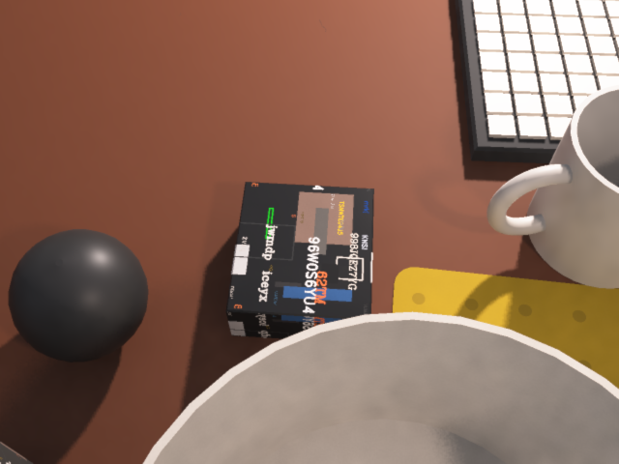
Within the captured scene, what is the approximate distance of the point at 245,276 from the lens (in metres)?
0.34

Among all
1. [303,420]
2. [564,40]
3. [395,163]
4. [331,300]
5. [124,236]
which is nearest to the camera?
[303,420]

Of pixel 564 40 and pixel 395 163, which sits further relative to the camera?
pixel 564 40

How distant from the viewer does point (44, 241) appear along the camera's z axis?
322 millimetres

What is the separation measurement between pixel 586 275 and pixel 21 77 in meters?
0.39

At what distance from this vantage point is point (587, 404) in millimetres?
239

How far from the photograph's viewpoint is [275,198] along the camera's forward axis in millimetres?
370

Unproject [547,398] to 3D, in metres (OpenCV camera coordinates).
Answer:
(0.091, 0.064, 0.254)

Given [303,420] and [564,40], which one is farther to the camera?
[564,40]

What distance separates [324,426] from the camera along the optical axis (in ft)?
1.08

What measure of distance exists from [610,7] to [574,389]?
1.130 feet

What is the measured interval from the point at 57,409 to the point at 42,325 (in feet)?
0.19

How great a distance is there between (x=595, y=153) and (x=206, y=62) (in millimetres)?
265

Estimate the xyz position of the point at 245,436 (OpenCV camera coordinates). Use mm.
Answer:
(-27, 86, 278)

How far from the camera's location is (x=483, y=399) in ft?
0.93

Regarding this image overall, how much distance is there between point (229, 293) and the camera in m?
0.34

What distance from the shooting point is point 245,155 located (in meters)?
0.43

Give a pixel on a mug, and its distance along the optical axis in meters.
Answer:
[577, 200], 0.334 meters
